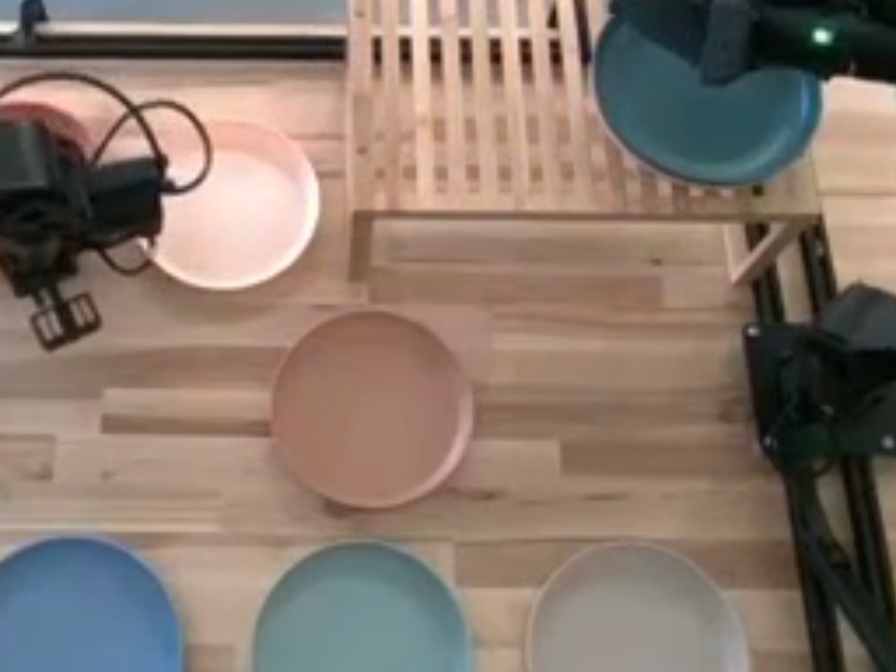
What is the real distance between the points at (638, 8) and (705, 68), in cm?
9.4
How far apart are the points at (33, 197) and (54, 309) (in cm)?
18.3
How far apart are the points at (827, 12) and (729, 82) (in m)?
0.088
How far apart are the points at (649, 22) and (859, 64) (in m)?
0.130
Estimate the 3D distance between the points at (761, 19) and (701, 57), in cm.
7.1
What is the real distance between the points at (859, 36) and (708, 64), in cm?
10.1
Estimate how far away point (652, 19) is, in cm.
73.6
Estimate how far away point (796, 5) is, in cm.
69.4
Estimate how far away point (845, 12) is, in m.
0.683
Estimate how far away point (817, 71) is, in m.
0.700
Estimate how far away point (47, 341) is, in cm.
94.0
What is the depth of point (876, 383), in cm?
90.2
